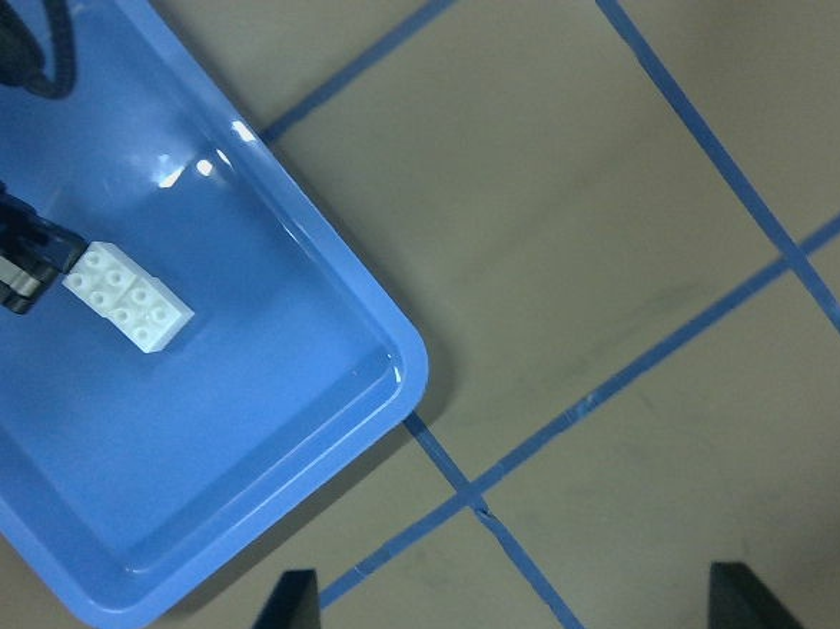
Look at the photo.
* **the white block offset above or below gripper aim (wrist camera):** Up by 7 centimeters.
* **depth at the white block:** 38 centimeters.
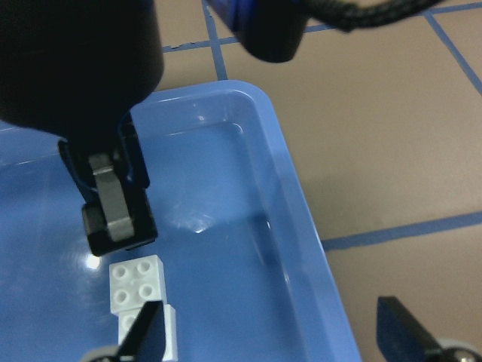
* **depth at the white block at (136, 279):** 24 centimeters.
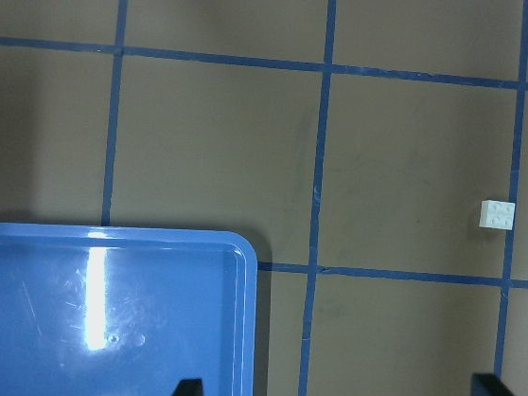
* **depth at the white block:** 52 centimeters.
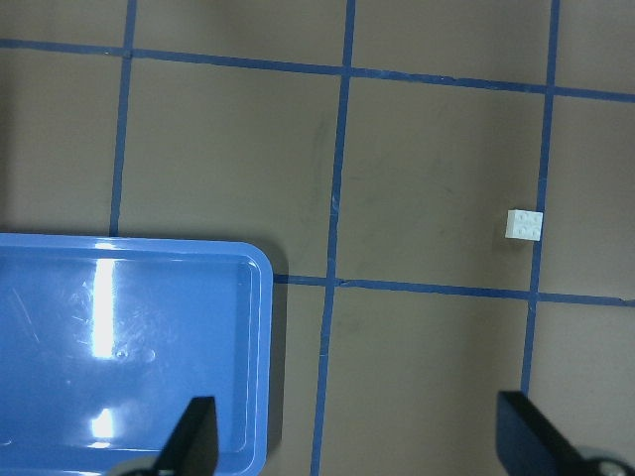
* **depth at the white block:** 52 centimeters.
